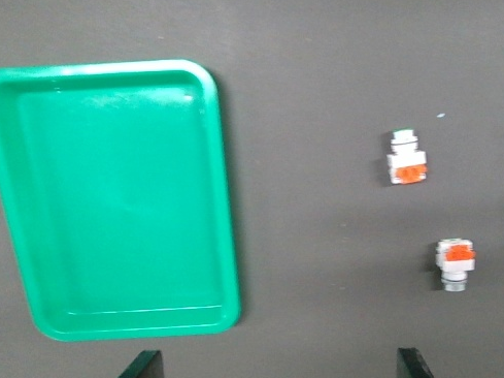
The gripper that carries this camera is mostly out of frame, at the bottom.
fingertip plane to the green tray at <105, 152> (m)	0.326
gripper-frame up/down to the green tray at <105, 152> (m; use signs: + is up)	+0.121
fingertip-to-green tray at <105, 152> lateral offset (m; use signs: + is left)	+0.233
